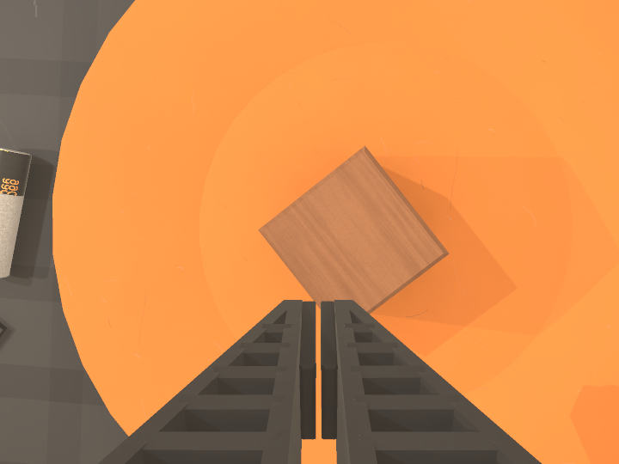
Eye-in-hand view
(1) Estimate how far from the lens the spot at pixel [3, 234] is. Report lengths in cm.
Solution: 21.5
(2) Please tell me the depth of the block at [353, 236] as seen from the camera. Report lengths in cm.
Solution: 17.2
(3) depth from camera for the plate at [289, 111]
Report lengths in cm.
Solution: 21.3
